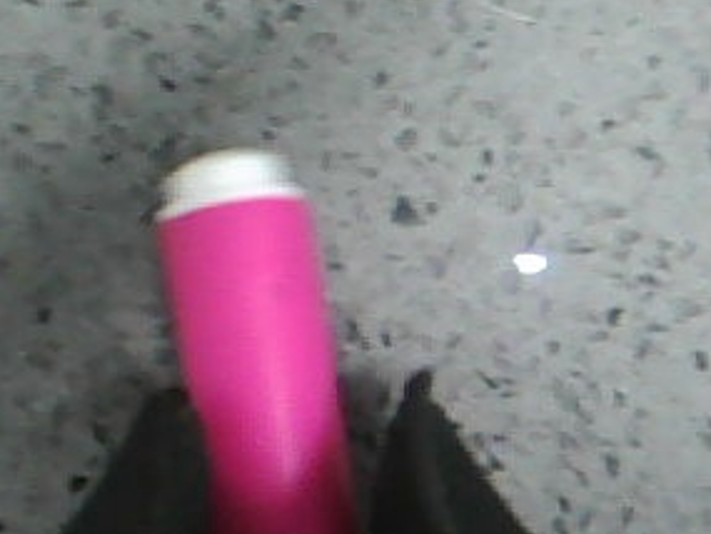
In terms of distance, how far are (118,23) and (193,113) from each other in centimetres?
1.3

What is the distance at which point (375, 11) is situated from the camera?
136 millimetres

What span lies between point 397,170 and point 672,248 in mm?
32

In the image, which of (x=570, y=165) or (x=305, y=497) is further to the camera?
(x=570, y=165)

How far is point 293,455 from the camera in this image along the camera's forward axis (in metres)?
0.112

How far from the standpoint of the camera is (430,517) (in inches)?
3.83

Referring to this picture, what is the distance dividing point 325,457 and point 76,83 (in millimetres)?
48

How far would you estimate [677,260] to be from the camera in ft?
0.454

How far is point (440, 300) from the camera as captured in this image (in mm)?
133

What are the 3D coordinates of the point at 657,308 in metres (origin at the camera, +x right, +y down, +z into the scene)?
(0.033, 0.004, 0.137)

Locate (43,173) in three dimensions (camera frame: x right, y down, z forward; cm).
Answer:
(-3.3, -1.0, 12.8)

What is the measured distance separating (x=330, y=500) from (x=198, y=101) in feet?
0.147

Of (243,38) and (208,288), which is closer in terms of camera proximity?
(208,288)

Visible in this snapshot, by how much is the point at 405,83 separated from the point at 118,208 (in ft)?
0.113

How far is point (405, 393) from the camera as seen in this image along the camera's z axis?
4.96 inches

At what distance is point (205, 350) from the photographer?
0.371 ft

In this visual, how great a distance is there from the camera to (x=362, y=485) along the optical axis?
127mm

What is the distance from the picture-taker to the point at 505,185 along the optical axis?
0.447ft

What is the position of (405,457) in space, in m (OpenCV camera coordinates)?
(0.004, 0.016, 0.109)

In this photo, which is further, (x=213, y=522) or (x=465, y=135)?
(x=465, y=135)
